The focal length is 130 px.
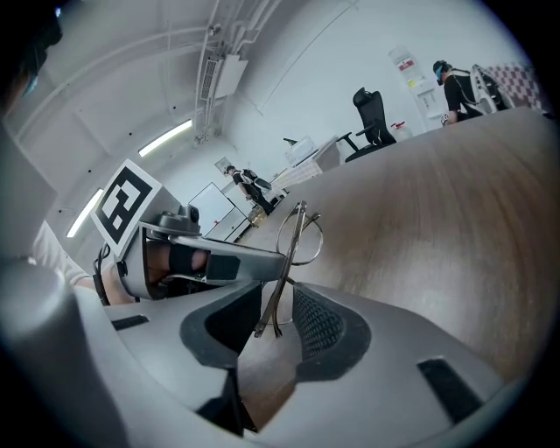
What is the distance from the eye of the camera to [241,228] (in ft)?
13.01

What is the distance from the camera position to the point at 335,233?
285 mm

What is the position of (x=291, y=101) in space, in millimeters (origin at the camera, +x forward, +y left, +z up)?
(1893, -275, 2092)

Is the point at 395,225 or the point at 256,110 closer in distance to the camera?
the point at 395,225

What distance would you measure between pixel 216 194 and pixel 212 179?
2.376ft

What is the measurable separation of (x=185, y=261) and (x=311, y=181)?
72.2 cm

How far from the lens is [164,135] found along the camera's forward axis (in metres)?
1.75

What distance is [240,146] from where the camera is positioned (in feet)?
12.01

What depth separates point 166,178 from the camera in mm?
2903

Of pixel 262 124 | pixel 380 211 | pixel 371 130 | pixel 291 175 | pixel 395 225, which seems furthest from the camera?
pixel 262 124

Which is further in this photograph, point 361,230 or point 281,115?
point 281,115

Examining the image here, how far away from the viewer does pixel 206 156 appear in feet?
11.41

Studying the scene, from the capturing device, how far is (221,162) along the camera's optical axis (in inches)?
146.14

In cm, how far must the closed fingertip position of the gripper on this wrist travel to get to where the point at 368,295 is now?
14.6

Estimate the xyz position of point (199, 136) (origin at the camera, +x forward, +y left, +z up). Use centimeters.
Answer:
(295.6, 207.8, 226.4)

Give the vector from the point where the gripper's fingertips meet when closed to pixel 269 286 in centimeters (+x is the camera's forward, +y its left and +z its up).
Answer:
(19.6, 1.1, -11.2)

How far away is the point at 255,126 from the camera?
9.192 feet

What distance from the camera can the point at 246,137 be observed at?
128.04 inches

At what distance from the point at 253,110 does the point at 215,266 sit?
3473 mm

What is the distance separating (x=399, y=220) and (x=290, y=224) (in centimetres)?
35.3

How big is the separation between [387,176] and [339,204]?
6.00 inches

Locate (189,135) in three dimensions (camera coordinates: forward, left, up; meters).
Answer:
(2.823, 2.335, 2.261)

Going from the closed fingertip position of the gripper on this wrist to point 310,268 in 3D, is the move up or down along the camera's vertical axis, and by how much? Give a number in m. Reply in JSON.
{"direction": "down", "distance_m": 0.048}

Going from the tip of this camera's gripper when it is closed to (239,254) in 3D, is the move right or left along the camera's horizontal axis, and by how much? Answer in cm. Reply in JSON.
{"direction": "left", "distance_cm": 2.3}

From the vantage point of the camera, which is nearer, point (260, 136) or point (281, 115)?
point (281, 115)

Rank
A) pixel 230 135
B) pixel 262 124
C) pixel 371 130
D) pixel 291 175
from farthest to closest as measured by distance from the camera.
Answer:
pixel 230 135
pixel 262 124
pixel 291 175
pixel 371 130

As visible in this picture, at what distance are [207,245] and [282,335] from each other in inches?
7.88
